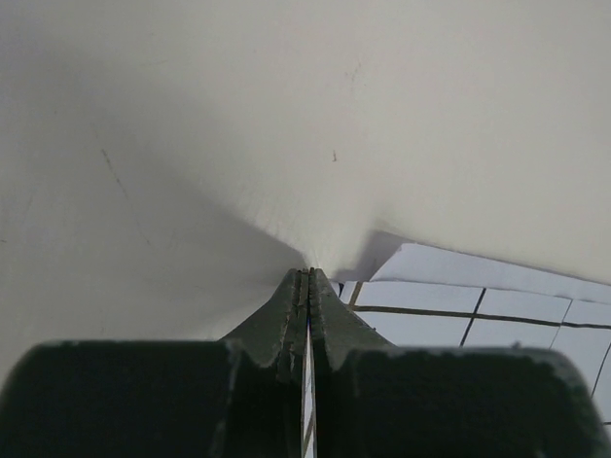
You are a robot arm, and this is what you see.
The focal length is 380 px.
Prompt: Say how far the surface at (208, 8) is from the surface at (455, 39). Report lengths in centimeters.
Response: They're about 10.6 cm apart.

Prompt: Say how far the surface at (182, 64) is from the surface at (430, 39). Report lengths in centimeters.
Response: They're about 10.3 cm apart.

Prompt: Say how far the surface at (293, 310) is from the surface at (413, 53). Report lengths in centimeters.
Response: They're about 12.0 cm apart.

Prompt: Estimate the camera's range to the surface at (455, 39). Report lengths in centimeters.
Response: Roughly 16.4 cm from the viewpoint.

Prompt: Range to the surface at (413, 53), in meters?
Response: Somewhere near 0.157 m.

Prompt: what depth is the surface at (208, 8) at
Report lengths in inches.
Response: Maybe 4.7 in.

